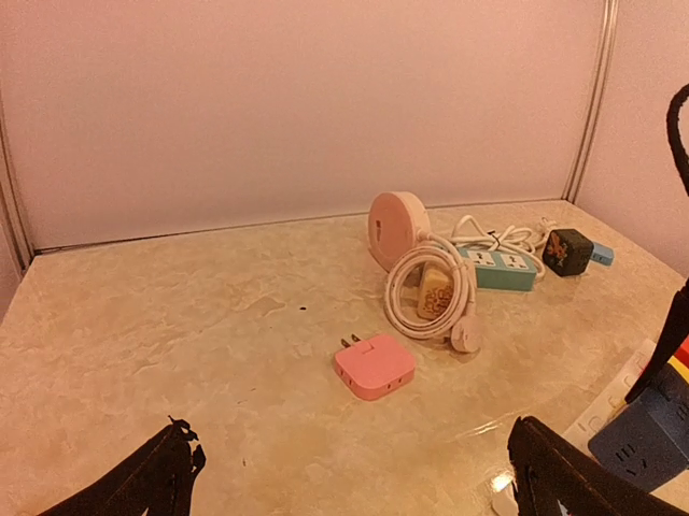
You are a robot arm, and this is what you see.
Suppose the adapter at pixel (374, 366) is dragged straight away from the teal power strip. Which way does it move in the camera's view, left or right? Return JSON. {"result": "left"}
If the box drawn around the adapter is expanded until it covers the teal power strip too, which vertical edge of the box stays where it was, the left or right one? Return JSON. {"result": "left"}
